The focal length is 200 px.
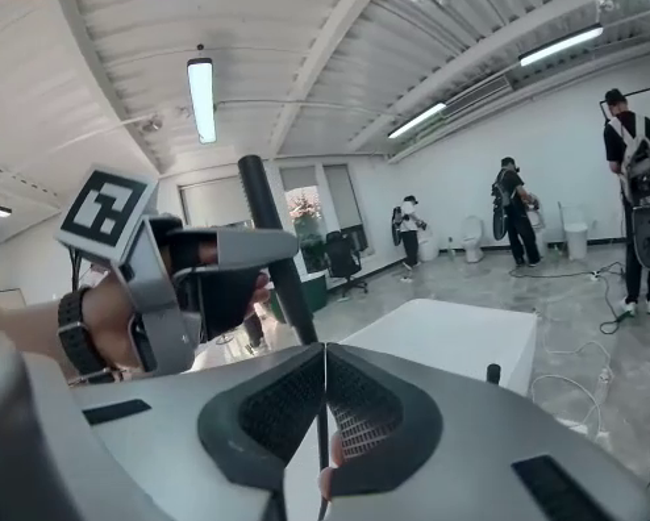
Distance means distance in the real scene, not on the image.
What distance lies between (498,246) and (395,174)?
9.523 feet

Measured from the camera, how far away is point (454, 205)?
3651mm

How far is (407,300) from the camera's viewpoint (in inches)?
103.08

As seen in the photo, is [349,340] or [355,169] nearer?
[349,340]

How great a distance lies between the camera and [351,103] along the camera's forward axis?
2.374 m

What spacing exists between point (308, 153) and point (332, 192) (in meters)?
0.969

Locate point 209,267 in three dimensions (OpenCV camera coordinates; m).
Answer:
(-0.084, 0.006, 0.133)

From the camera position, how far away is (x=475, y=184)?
10.271 feet

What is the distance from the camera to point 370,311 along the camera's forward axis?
2643mm

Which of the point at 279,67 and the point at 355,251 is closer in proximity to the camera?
the point at 279,67

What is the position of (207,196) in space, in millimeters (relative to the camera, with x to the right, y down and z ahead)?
(-2035, -1078, 3031)

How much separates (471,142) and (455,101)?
95.5cm

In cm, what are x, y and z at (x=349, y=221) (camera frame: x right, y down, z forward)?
(53.8, -85.2, 429.2)

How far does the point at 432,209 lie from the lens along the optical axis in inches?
163.06

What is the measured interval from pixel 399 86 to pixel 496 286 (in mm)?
2992

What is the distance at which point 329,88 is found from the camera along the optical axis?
6.470 ft

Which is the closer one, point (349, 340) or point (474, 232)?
point (349, 340)

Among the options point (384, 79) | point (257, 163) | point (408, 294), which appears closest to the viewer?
point (257, 163)

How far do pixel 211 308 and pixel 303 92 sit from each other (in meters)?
2.453

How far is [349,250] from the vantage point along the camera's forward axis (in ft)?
12.147

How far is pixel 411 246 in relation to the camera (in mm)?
4075

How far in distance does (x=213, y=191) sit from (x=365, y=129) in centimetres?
297.5

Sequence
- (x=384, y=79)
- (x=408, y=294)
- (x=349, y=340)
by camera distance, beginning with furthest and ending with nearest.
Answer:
(x=408, y=294), (x=384, y=79), (x=349, y=340)
